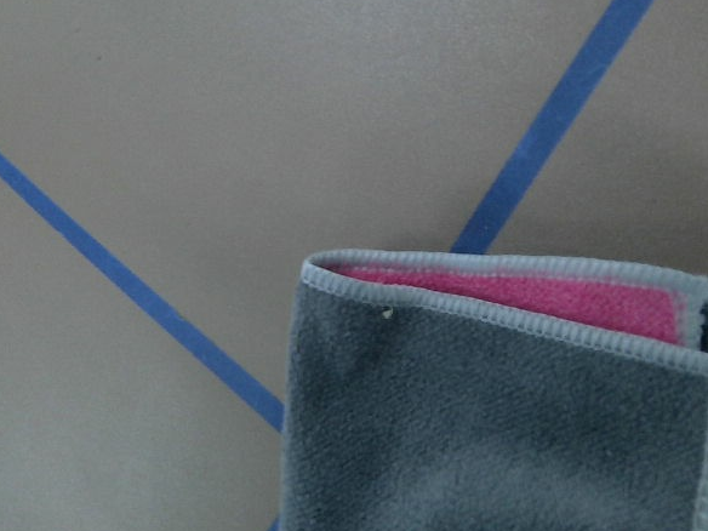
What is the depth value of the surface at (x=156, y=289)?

23.6 cm

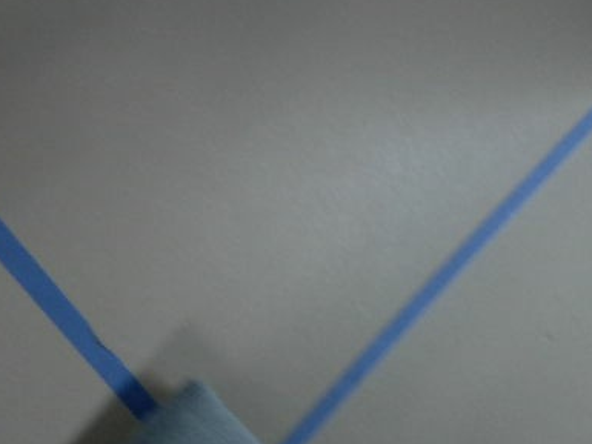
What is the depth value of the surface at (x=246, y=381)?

30.7 cm

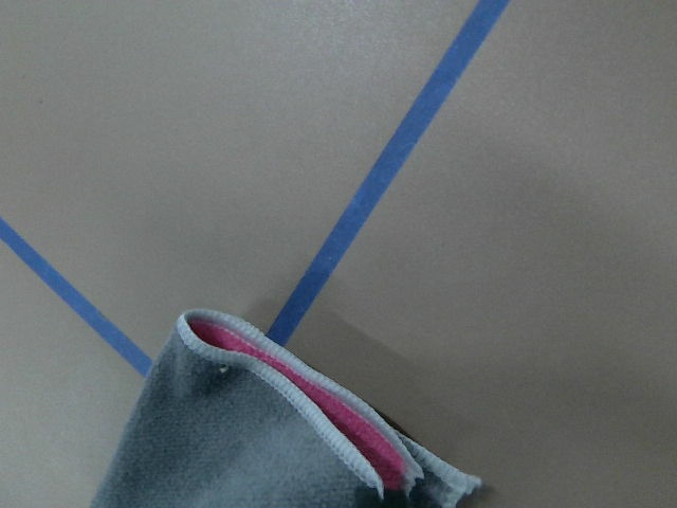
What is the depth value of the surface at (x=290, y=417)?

17.3 cm

